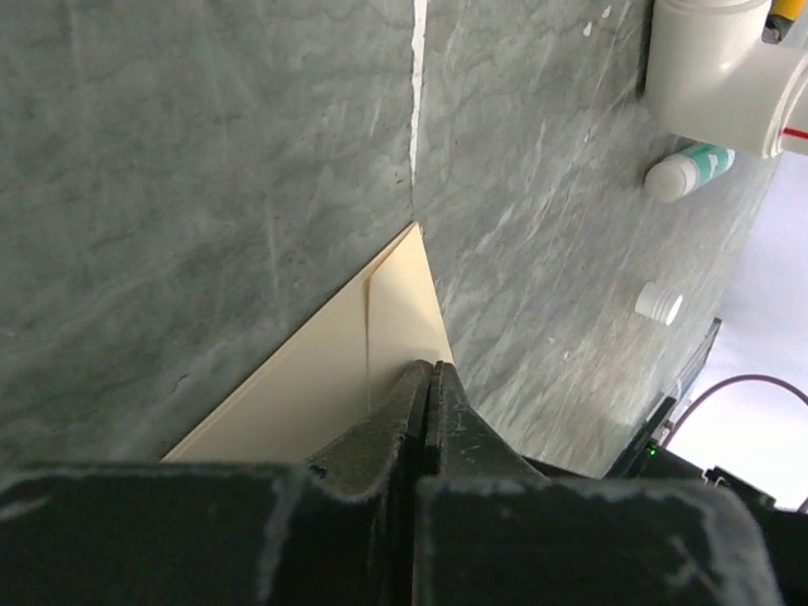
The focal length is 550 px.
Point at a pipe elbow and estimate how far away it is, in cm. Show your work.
Pixel: (725, 81)
Opposite edges: (648, 66), (804, 82)
Apparent size = √((804 - 648)² + (82 - 66)²) = 157 px
Physical size ≈ 4.7 cm
Depth = focal length × physical size / apparent size = 550 × 4.7 / 157 = 16.5 cm
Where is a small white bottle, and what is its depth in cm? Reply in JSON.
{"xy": [691, 167], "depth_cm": 23.4}
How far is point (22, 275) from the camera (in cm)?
6.7
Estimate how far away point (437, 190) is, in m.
0.126
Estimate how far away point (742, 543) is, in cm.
3.1
